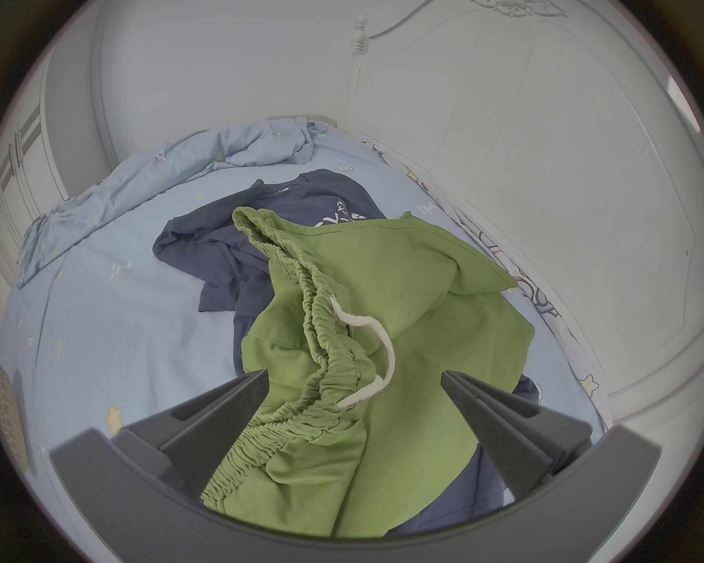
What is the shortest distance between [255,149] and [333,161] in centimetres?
21.9

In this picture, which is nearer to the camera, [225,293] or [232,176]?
[225,293]

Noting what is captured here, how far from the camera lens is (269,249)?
0.469 feet

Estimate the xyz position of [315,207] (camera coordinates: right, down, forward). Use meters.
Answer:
(-0.060, -0.124, 0.303)

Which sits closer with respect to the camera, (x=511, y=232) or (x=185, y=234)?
(x=185, y=234)

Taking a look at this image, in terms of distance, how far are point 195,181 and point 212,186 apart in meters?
0.09

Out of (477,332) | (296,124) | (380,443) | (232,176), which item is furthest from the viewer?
(296,124)

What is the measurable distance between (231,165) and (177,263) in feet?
1.21

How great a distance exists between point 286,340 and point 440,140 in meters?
0.55

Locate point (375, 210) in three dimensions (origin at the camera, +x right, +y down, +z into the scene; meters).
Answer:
(0.043, -0.124, 0.319)

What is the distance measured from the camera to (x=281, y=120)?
1.592ft

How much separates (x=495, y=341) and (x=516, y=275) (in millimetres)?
203

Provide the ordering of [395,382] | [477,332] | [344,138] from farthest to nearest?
[344,138] → [477,332] → [395,382]

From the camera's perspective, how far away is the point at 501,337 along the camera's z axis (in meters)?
0.18

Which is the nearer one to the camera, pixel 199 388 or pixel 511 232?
pixel 199 388

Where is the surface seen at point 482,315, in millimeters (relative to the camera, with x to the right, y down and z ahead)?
(161, 41, 204)

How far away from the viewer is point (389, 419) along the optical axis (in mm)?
133

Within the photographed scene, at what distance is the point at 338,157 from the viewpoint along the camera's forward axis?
51.0cm

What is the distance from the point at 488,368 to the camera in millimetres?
153

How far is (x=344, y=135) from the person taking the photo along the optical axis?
65.3 centimetres

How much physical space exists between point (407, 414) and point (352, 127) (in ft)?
3.24

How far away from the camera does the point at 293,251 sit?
13.8 centimetres

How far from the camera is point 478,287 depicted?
0.22 meters
